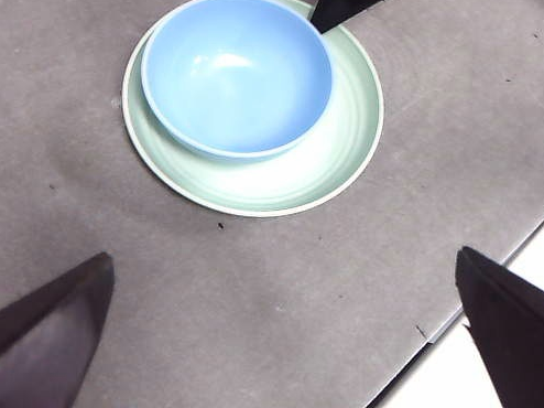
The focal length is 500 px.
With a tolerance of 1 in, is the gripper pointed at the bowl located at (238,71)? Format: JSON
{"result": false}

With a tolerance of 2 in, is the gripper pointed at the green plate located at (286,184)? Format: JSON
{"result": false}

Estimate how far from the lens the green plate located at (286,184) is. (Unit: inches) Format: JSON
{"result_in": 15.4}

